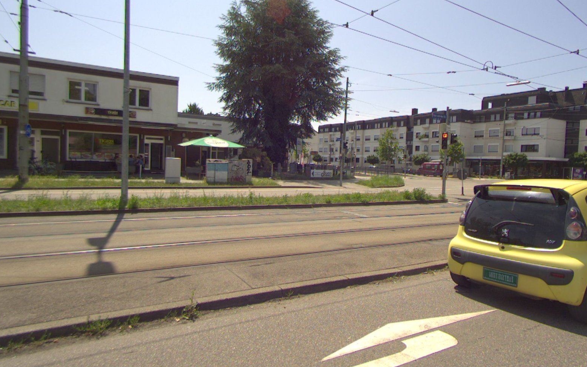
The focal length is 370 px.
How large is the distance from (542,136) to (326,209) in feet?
213

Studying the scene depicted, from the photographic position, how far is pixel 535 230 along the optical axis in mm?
3985

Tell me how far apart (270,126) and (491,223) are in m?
34.6

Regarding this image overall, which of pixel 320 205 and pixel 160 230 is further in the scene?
pixel 320 205

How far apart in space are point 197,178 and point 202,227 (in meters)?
16.3

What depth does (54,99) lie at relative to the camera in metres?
23.4

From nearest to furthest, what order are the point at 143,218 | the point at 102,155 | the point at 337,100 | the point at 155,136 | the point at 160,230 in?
the point at 160,230 < the point at 143,218 < the point at 102,155 < the point at 155,136 < the point at 337,100

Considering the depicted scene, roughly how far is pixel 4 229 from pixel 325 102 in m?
30.5

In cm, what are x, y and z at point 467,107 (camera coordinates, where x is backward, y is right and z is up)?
(-7252, 3442, 1442)

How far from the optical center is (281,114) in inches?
1486

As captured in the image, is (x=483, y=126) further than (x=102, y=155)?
Yes

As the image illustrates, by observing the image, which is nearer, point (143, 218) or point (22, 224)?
point (22, 224)

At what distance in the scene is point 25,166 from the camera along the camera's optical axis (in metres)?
21.2

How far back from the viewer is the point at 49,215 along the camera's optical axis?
868 centimetres

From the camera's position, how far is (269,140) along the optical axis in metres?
35.4

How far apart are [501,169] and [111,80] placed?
2609 inches

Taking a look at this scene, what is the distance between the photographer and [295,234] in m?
7.59

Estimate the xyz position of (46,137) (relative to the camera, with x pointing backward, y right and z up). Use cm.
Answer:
(-2577, -1695, 301)

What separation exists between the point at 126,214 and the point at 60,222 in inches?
57.7

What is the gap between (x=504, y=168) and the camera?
5997cm

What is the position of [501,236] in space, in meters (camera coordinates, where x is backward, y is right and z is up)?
(-4.28, 2.42, -0.59)

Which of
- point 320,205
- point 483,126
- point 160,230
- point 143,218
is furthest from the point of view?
point 483,126

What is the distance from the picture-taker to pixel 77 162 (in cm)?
2598
